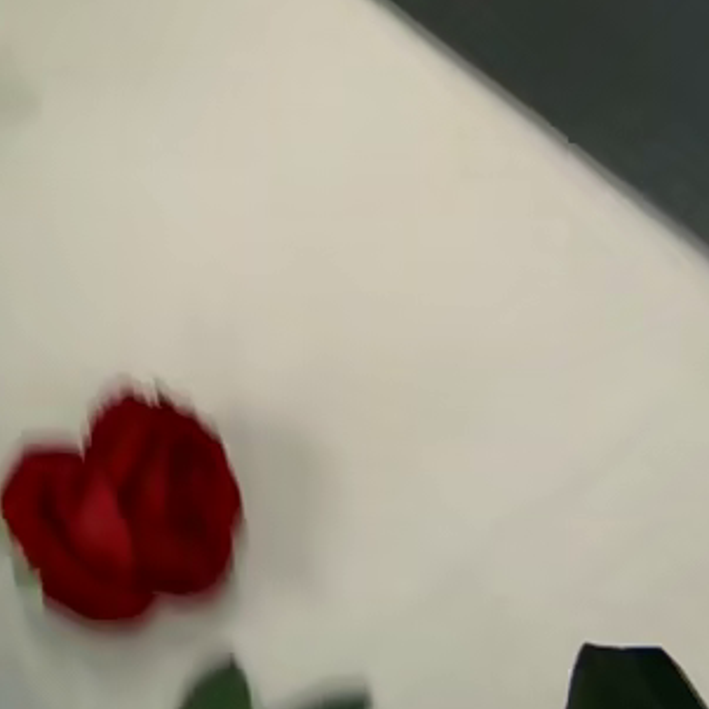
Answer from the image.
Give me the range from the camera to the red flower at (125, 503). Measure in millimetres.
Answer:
roughly 334 millimetres
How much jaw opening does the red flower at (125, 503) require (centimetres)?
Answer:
roughly 8.6 centimetres
